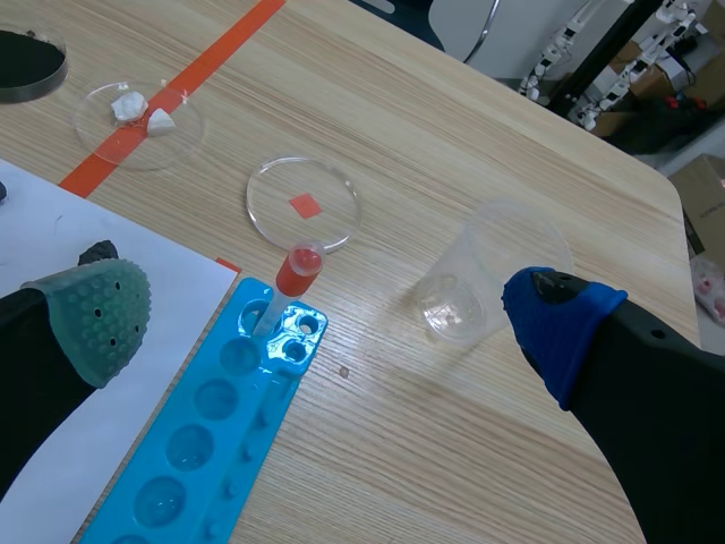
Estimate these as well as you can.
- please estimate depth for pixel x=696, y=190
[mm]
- about 1770 millimetres
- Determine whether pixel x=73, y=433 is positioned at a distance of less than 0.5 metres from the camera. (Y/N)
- Y
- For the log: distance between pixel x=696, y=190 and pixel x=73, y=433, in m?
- about 2.171 metres
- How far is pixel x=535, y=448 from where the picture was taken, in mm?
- about 319 millimetres
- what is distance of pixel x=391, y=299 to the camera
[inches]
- about 13.4 inches
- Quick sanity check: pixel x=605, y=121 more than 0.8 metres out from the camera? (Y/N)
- Y
